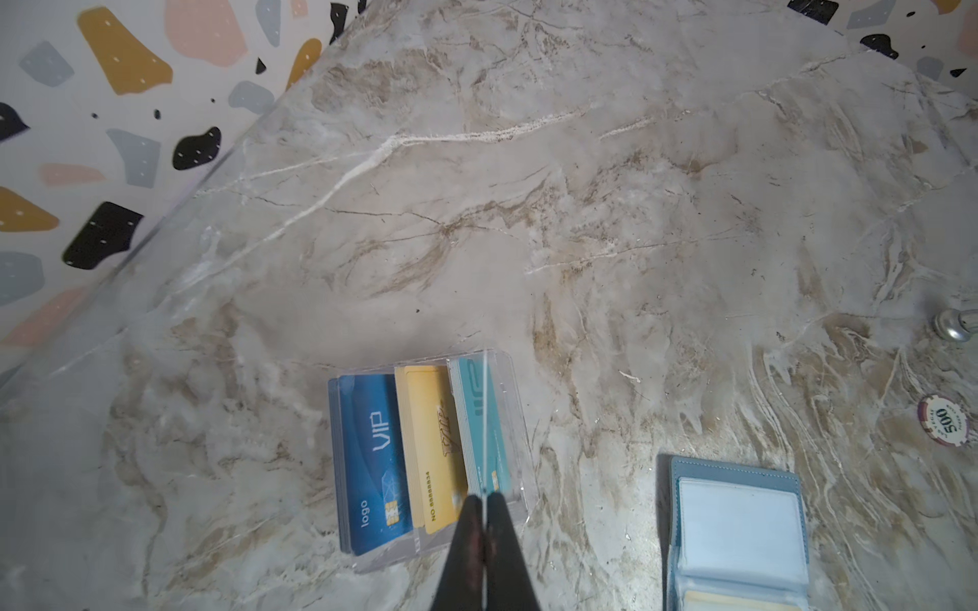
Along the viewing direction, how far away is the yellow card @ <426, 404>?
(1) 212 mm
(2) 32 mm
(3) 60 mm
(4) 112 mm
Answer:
1
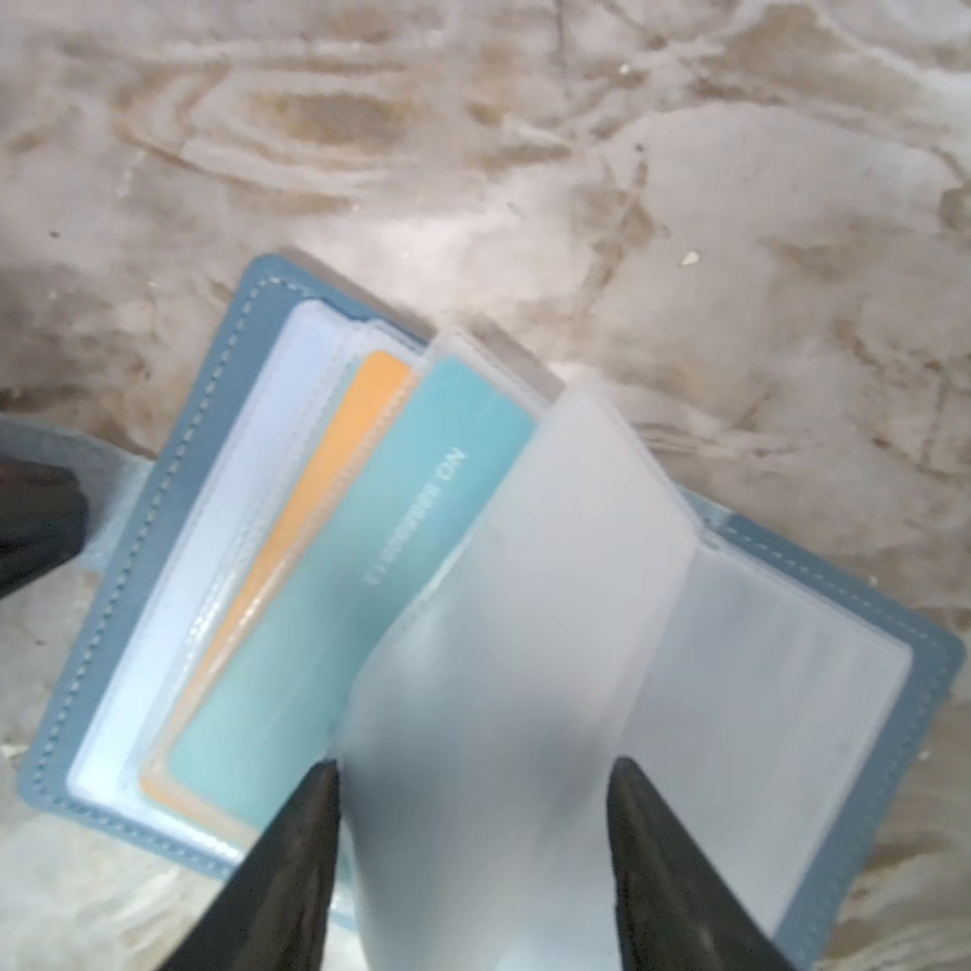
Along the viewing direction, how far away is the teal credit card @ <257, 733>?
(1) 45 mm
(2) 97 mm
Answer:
2
